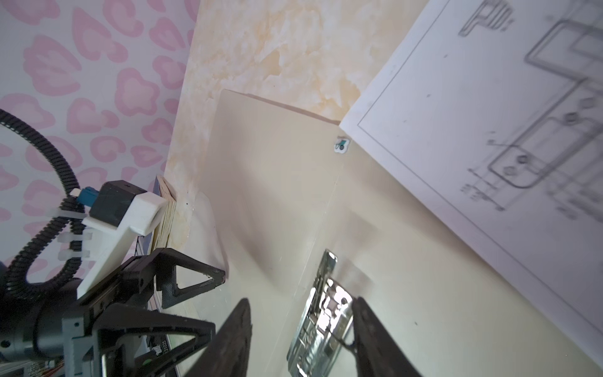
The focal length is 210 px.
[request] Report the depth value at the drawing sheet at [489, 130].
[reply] Roughly 11.1 cm.
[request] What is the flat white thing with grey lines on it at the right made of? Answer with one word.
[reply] Paper
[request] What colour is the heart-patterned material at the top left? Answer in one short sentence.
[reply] The heart-patterned material is pink.
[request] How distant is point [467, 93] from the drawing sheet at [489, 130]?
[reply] Straight line: 2.4 cm.
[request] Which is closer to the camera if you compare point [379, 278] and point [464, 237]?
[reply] Point [464, 237] is nearer the lens.
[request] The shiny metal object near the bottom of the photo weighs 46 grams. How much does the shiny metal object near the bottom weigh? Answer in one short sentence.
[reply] It weighs 46 grams.
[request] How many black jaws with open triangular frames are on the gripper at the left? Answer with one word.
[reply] Two
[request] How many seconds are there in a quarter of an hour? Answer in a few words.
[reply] 900 seconds
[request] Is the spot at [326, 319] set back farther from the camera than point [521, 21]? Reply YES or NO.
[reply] YES
